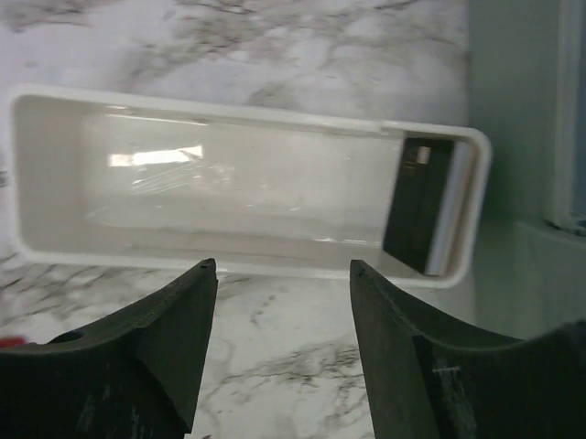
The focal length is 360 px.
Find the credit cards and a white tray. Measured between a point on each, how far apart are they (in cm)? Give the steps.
Credit cards: at (417, 206), depth ≈ 24.3 cm
White tray: at (229, 183), depth ≈ 26.2 cm
Offset in the image plane ≈ 13.2 cm
Depth offset = 26.2 - 24.3 = 1.9 cm
Distance = √(offset in the image plane² + depth offset²) = √(13.2² + 1.9²) = 13.3 cm
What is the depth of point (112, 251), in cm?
21.9
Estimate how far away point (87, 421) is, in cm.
6.2
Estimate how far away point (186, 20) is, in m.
0.24
